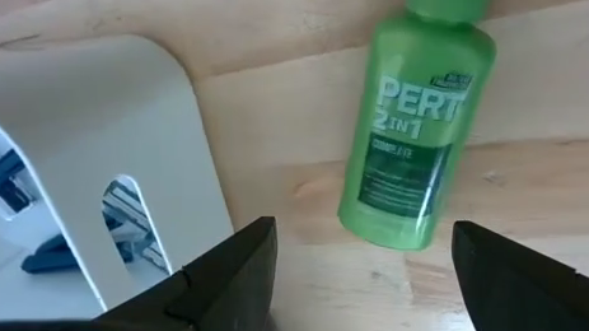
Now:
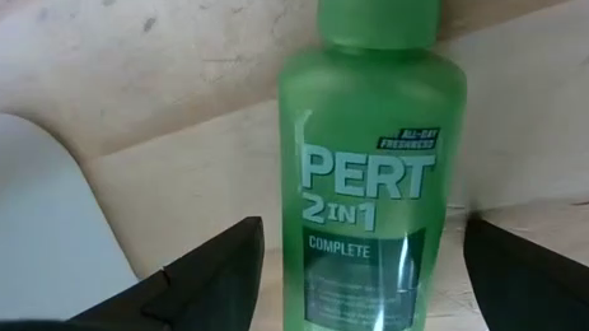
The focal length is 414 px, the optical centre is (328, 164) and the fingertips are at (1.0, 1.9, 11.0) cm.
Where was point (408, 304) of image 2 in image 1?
[431, 197]
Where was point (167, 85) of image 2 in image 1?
[276, 27]
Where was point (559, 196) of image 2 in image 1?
[546, 137]
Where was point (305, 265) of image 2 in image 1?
[366, 159]
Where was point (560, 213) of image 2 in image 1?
[546, 148]
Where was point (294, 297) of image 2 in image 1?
[353, 184]
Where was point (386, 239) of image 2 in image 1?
[425, 147]
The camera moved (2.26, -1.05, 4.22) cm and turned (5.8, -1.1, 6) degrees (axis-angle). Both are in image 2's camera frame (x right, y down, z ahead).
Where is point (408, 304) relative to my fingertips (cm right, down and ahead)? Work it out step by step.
Same point in image 1: (431, 197)
Lens distortion: small
Without the rotation = (431, 197) rotated by (-5.8, 1.1, -6) degrees = (446, 228)
Shift in y = 228 - 304 = -76 px
Pixels from centre = 228 - 164 = 64 px
Depth = (focal length * move down - pixels from centre * move ahead) / shift = (414 * (-1.05) - 64 * 4.22) / (-76) = (-434.7 - 270.08) / (-76) = -704.78 / (-76) = 9.3 cm
Right of the camera = (x - centre x) * depth / focal length = (408 - 328) * 9.3 / 414 = 1.8 cm
Down from the camera = (y - centre y) * depth / focal length = (304 - 164) * 9.3 / 414 = 3.1 cm
From the fingertips = (right, down, depth) - fingertips = (1.8, 3.1, 9.3) - (1.0, 1.9, 11.0) = (0.8, 1.2, -1.7) cm
Would the fingertips close on that exact spot? yes
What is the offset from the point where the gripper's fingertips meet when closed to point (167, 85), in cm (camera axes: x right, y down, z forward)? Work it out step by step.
Same point in image 1: (276, 27)
Lens distortion: small
Without the rotation = (276, 27) rotated by (-5.8, 1.1, -6) degrees = (274, 78)
Shift in x = 274 - 167 = 107 px
Pixels from centre = 274 - 328 = -54 px
Depth = (focal length * move right - pixels from centre * move ahead) / shift = (414 * 2.26 - (-54) * 4.22) / 107 = (935.64 - (-227.88)) / 107 = 1163.52 / 107 = 10.9 cm
Right of the camera = (x - centre x) * depth / focal length = (167 - 328) * 10.9 / 414 = -4.2 cm
Down from the camera = (y - centre y) * depth / focal length = (85 - 164) * 10.9 / 414 = -2.1 cm
From the fingertips = (right, down, depth) - fingertips = (-4.2, -2.1, 10.9) - (1.0, 1.9, 11.0) = (-5.2, -4.0, -0.1) cm
Would the fingertips close on that exact spot? no
